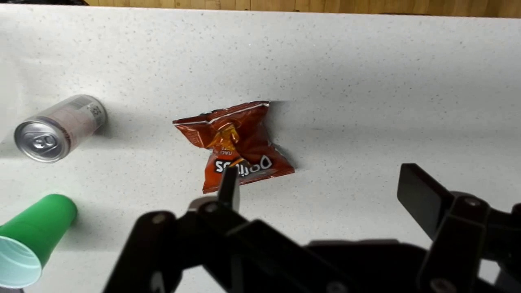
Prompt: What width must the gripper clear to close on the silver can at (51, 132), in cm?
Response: Roughly 5.7 cm.

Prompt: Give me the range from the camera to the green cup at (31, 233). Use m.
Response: It's roughly 0.398 m from the lens.

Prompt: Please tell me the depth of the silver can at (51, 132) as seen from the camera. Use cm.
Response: I'd estimate 33.2 cm.

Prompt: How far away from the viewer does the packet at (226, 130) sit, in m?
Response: The depth is 0.376 m.

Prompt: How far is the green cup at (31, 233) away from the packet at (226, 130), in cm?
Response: Best guess: 29.9 cm.

